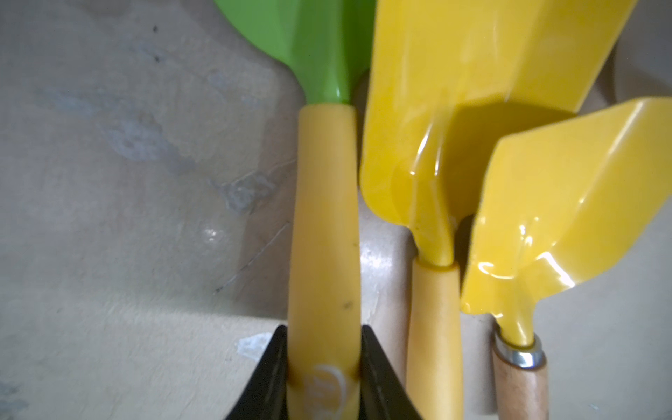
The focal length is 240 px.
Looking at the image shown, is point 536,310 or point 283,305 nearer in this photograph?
point 283,305

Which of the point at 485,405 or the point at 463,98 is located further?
the point at 485,405

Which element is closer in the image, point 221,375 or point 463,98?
point 463,98

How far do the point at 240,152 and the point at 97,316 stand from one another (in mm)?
79

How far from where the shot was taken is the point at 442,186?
86 mm

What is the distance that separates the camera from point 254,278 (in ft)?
0.31

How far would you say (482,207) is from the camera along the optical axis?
7.8 cm

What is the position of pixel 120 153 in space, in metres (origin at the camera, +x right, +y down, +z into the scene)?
(-0.062, -0.014, 0.071)

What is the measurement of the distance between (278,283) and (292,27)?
0.08 meters

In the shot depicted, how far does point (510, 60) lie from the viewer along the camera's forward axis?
0.07m

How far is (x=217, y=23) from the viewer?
6.5 cm

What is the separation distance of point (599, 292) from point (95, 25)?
23.9 cm

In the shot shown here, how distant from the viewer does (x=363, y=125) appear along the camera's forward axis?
0.259ft

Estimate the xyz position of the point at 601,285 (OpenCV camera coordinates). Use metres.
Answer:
(0.151, 0.042, 0.127)

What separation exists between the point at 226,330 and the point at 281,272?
1.36 inches

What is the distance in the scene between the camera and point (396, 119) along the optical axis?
72 millimetres

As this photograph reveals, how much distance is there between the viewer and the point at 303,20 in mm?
65
